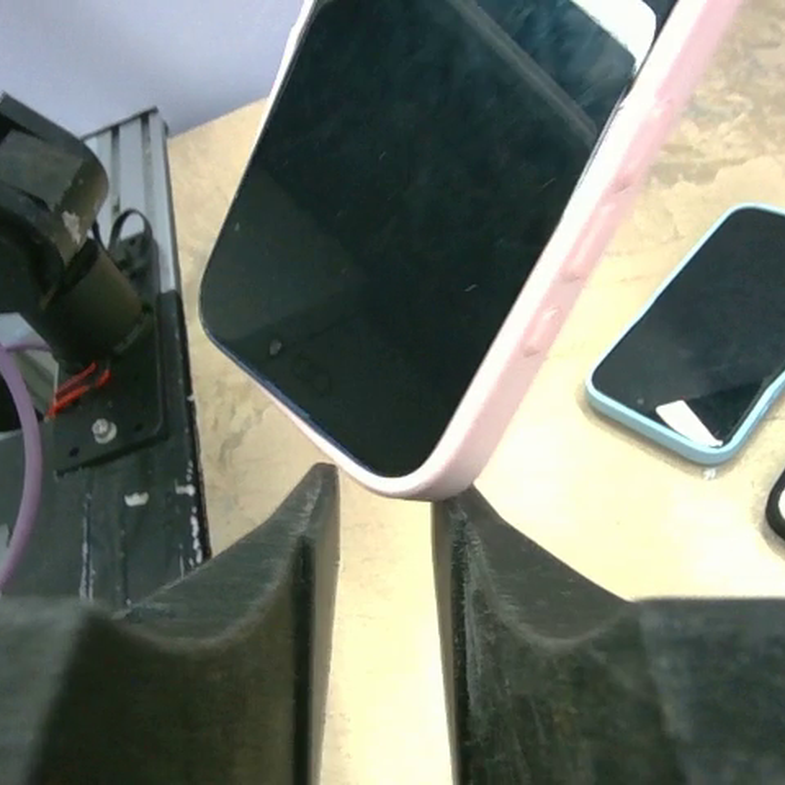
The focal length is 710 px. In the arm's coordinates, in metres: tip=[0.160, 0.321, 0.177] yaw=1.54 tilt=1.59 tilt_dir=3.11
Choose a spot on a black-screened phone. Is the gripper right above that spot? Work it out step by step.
Black-screened phone: pixel (404, 213)
Where the gripper would land: (385, 476)
Gap right in the image ≈ 0.019 m
Gap up in the image ≈ 0.010 m
Image right, in the arm's axes = (cos(yaw), sin(yaw)) = (cos(1.54), sin(1.54)) = (0.031, 1.000)
Image up, in the arm's axes = (-sin(yaw), cos(yaw)) = (-1.000, 0.031)
Move = gap right × image right + gap up × image up = 0.019 × (0.031, 1.000) + 0.010 × (-1.000, 0.031) = (-0.009, 0.019) m
Goal = tip + move = (0.160, 0.321) + (-0.009, 0.019) = (0.151, 0.340) m
Length of the move = √((-0.009)² + 0.019²) = 0.021 m
Lined up (within 0.02 m)? 0.021 ≥ 0.02, so no
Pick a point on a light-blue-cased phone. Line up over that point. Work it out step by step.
Light-blue-cased phone: pixel (735, 327)
Where the gripper would land: (385, 476)
Gap right in the image ≈ 0.125 m
Gap up in the image ≈ 0.156 m
Image right, in the arm's axes = (cos(yaw), sin(yaw)) = (cos(1.54), sin(1.54)) = (0.031, 1.000)
Image up, in the arm's axes = (-sin(yaw), cos(yaw)) = (-1.000, 0.031)
Move = gap right × image right + gap up × image up = 0.125 × (0.031, 1.000) + 0.156 × (-1.000, 0.031) = (-0.152, 0.130) m
Goal = tip + move = (0.160, 0.321) + (-0.152, 0.130) = (0.008, 0.451) m
Length of the move = √((-0.152)² + 0.130²) = 0.200 m
Lined up to begin with (within 0.02 m)? 0.200 ≥ 0.02, so no
